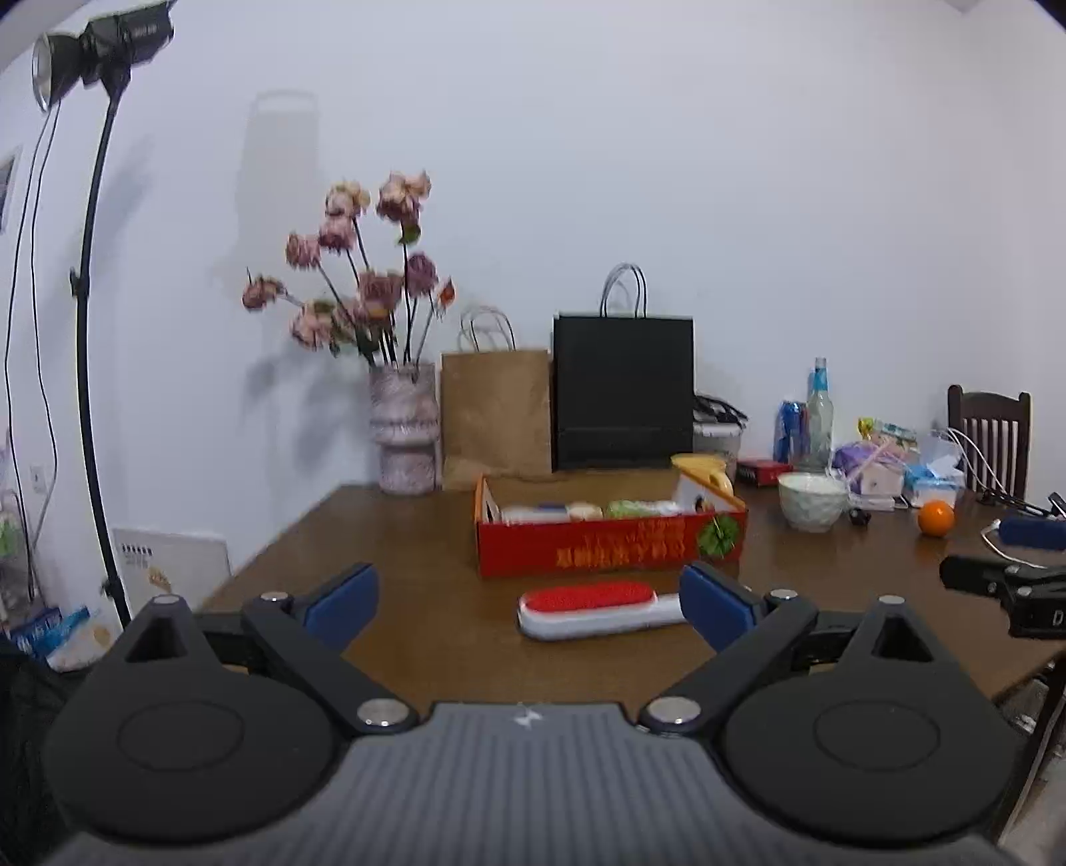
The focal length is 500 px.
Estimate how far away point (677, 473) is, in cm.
78.6
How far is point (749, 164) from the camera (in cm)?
90.4
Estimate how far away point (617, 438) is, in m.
0.89
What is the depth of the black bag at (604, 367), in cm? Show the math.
Physical size ≈ 25.6 cm
Endpoints: (554, 367), (693, 367)
Size in pixels = 693 - 554 = 139 px
Depth = focal length · physical size / size in pixels = 500 · 25.6 / 139 = 92.1 cm
